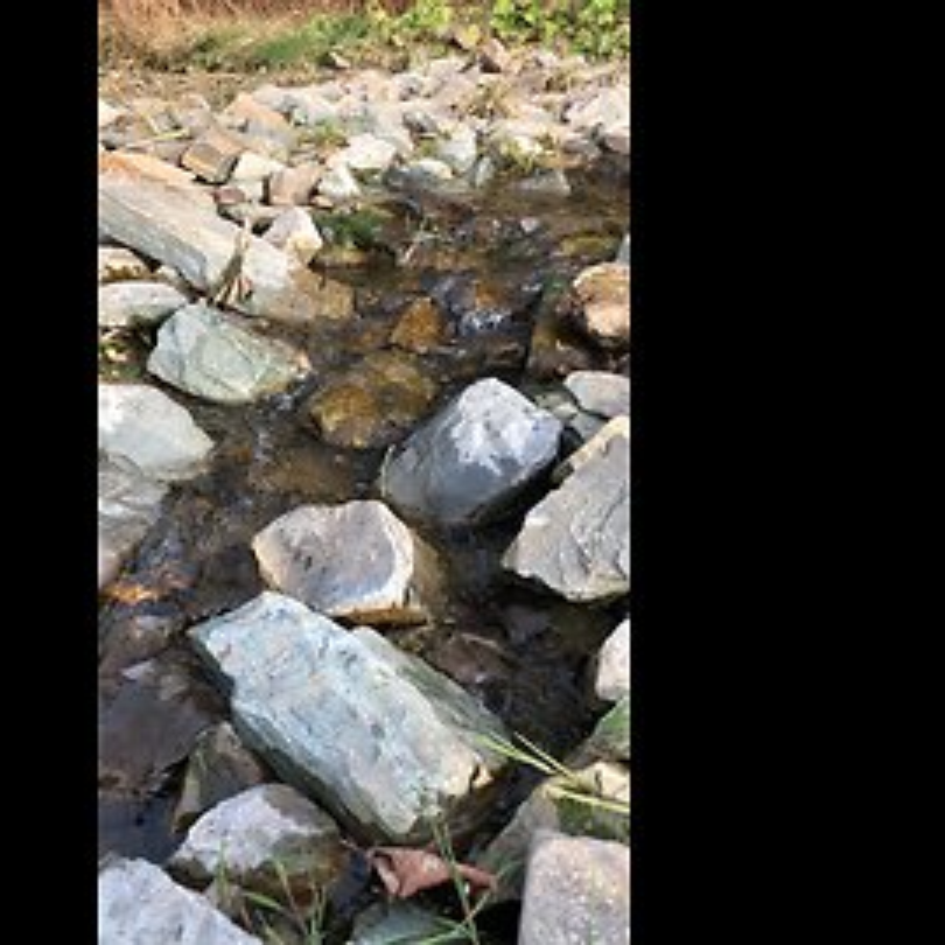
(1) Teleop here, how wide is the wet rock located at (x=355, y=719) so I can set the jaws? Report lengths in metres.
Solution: approx. 0.27 meters
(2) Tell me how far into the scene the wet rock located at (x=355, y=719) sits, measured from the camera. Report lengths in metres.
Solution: approx. 3.61 meters
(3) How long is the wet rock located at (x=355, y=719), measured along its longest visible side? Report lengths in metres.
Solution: approx. 0.54 meters
